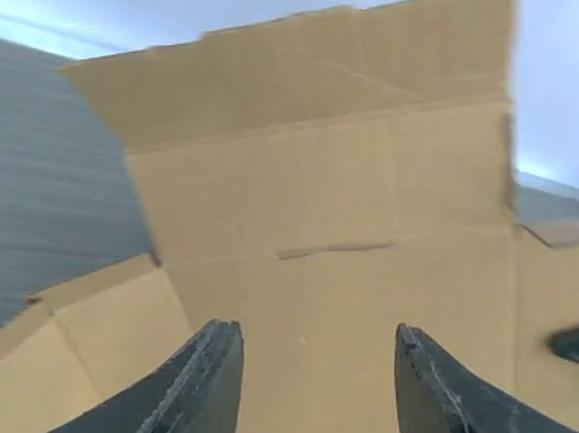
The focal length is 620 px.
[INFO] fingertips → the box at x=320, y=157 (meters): 0.139
